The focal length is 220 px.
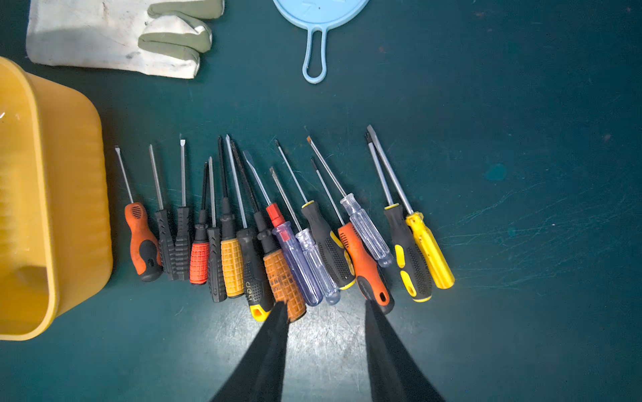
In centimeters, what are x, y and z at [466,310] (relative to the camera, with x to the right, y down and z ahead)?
(14.3, 10.4, 21.9)

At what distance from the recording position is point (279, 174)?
0.804 feet

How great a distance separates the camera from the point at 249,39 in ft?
0.826

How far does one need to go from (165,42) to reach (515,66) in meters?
0.370

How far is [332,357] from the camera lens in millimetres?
235

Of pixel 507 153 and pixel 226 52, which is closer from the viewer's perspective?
pixel 507 153

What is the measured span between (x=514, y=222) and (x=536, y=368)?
0.418 feet

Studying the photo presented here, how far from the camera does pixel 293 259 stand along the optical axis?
0.735ft

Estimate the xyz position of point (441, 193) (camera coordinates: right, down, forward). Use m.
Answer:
(0.122, -0.002, 0.223)

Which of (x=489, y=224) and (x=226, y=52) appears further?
(x=226, y=52)

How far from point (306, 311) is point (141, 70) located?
0.314 metres

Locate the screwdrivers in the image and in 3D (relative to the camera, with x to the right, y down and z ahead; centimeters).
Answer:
[232,261], at (-8.9, 6.2, 23.1)

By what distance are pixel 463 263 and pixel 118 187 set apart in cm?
39.1

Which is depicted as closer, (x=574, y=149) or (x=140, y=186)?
(x=574, y=149)

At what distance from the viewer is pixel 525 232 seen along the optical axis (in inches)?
8.38

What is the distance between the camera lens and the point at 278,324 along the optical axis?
0.080m

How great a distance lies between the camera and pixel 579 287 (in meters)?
0.206

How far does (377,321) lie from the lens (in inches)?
3.23
